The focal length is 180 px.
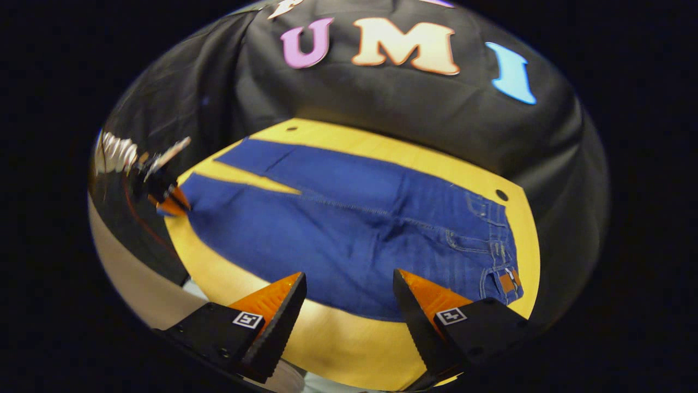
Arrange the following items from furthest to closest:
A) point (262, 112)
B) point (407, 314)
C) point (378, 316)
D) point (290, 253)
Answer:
point (262, 112), point (290, 253), point (378, 316), point (407, 314)

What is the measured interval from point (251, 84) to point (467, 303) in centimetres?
89.9

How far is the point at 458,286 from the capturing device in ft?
0.631

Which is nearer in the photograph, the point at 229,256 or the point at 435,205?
the point at 229,256

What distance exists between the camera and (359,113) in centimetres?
54.3

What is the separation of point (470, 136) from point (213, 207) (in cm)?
72.7

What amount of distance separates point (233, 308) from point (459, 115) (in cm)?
61.8

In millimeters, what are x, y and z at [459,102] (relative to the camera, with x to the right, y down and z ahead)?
(315, -319, 349)

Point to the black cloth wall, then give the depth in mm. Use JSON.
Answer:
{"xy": [381, 103], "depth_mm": 475}

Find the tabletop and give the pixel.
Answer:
(338, 349)

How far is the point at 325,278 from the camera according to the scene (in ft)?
0.730

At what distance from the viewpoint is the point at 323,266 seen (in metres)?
0.239

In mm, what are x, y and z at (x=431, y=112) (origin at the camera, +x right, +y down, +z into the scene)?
(244, -301, 418)

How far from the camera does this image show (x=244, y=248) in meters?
0.254

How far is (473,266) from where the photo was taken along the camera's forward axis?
213 mm

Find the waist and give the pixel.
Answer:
[499,262]

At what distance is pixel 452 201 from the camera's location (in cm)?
33.3

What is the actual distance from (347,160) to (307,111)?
397 mm

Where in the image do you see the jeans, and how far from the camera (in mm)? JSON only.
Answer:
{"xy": [338, 229], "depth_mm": 291}

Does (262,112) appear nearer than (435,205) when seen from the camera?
No

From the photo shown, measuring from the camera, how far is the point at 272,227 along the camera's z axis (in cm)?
28.9
